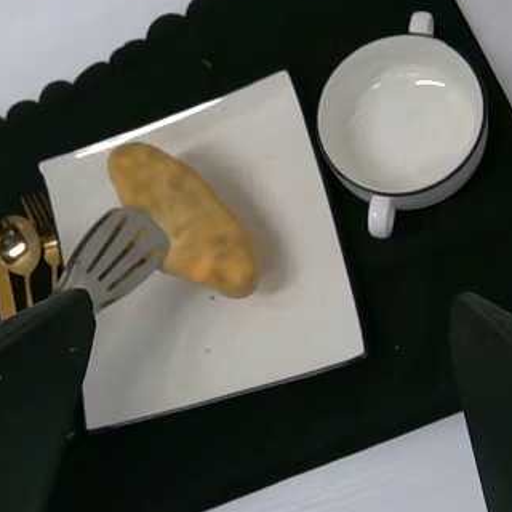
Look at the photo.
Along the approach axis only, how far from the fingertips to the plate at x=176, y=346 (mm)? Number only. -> 141
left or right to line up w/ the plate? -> left
